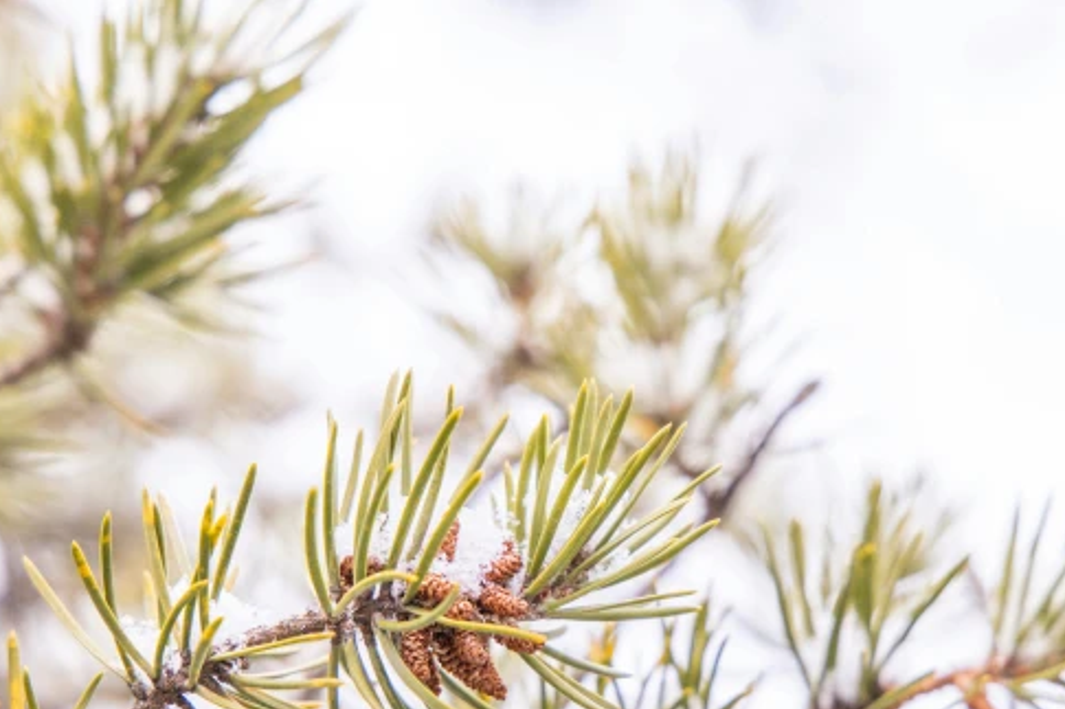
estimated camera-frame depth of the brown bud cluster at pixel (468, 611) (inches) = 8.3
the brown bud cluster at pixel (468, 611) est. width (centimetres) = 2.7
